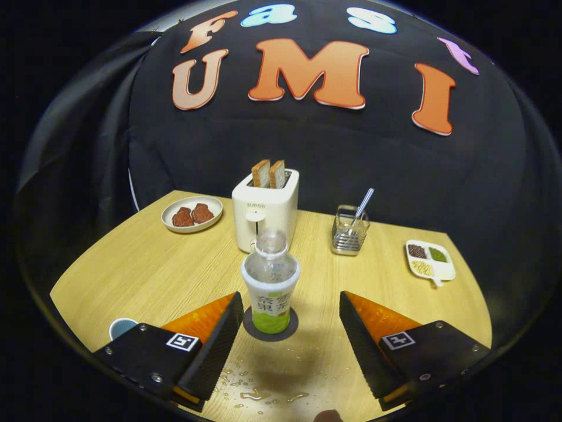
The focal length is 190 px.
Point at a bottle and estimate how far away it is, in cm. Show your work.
Pixel: (270, 268)
Endpoints: (247, 287), (299, 274)
Apparent span = sqrt((299 - 247)**2 + (287 - 274)**2) = 54 px
Physical span ~ 4.7 cm
Distance = focal length * physical span / apparent span = 190 * 4.7 / 54 = 16.5 cm
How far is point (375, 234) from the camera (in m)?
0.50
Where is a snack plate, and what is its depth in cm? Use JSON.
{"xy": [189, 201], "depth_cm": 59.6}
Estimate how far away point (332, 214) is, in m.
0.63
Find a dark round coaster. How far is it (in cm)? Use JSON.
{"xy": [270, 337], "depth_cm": 23.7}
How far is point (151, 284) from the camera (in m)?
0.31
